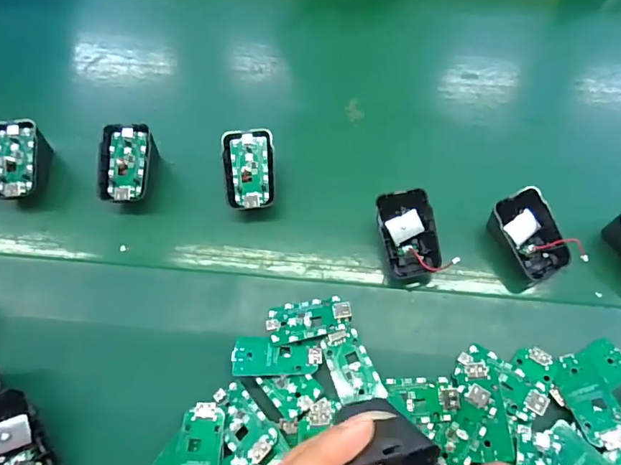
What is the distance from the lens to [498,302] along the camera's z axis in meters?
0.347

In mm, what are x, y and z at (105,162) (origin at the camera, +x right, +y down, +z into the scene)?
(-179, -62, 414)

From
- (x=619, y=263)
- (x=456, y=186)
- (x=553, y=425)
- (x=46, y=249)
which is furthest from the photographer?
(x=456, y=186)

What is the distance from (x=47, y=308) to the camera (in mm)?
382

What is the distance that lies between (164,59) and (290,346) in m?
0.352

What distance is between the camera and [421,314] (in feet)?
1.143

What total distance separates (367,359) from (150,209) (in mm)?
249

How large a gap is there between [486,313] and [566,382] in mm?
71

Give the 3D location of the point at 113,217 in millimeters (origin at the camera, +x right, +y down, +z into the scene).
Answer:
(-178, -14, 429)

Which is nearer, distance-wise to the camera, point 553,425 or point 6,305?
point 553,425

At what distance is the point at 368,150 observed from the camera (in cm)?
57.3

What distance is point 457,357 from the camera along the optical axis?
1.082 ft

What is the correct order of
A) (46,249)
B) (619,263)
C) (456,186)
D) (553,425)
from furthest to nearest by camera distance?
(456,186), (46,249), (619,263), (553,425)

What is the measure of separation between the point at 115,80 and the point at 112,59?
1.14 inches

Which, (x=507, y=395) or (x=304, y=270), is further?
(x=304, y=270)

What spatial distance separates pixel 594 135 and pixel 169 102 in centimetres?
45.3

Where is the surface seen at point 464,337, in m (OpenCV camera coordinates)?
(0.118, 0.080, 0.336)

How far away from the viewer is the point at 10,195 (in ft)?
1.359

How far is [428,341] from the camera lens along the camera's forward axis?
33.9 cm

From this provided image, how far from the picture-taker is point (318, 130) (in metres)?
0.570

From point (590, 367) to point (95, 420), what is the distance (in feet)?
1.171

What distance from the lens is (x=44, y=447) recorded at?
1.081 feet

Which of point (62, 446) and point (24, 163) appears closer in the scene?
point (62, 446)
